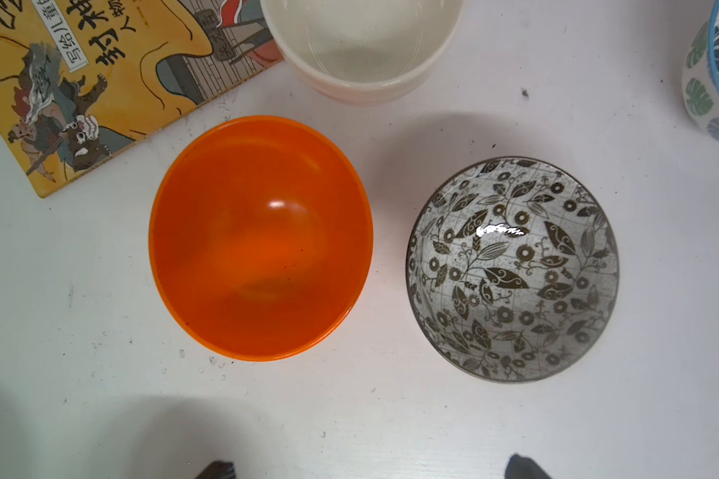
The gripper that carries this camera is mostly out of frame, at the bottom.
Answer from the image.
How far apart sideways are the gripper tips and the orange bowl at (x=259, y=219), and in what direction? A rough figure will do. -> 7 cm left, more or less.
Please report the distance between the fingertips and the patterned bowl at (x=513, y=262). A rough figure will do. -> The patterned bowl at (x=513, y=262) is 18 cm away.
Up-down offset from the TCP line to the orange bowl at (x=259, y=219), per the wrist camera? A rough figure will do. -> Go 2 cm up.
